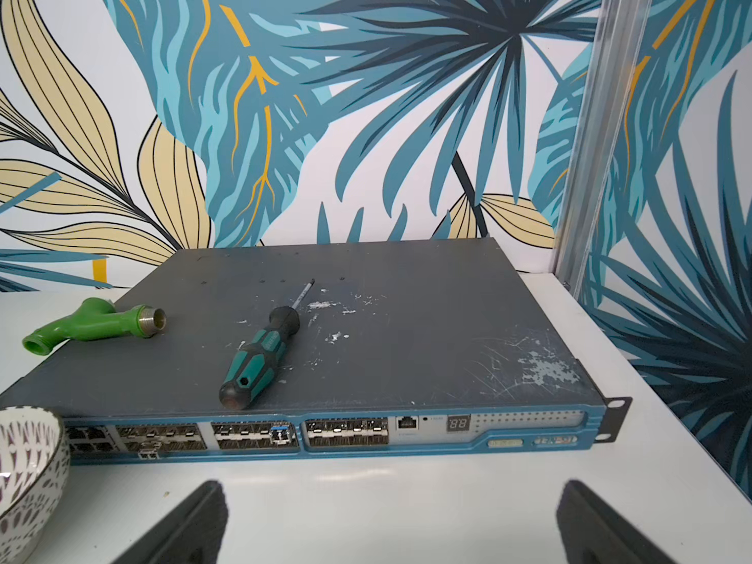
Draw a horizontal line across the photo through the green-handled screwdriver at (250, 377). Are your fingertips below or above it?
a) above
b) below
b)
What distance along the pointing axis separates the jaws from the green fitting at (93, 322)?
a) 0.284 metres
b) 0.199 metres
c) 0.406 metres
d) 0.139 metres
b)
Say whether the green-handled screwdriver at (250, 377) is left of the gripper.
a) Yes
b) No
a)
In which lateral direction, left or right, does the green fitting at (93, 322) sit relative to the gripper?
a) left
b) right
a)
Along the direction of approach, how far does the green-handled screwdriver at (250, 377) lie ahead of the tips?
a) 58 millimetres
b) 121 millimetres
b)
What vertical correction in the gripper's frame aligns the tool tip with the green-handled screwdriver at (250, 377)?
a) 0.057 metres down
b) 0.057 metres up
a)
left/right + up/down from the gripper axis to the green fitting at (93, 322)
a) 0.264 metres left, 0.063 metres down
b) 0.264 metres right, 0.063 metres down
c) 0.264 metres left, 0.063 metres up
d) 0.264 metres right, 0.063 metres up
a)
